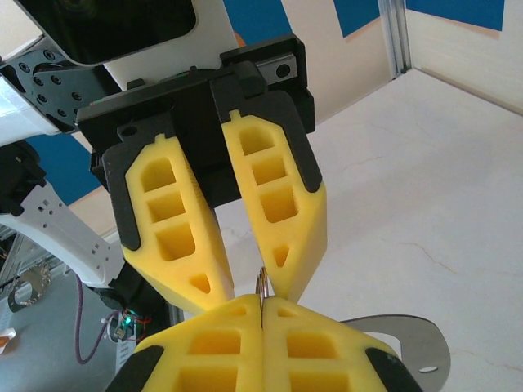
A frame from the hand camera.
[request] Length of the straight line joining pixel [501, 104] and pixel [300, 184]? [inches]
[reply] roughly 27.3 in
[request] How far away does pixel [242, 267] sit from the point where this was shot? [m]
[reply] About 0.606 m.
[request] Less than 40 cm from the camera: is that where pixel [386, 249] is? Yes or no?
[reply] No
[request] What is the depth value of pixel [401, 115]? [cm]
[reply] Around 69.1 cm.
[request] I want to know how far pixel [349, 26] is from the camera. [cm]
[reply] Close to 74.1 cm.
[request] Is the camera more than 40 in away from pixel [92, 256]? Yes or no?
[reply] No
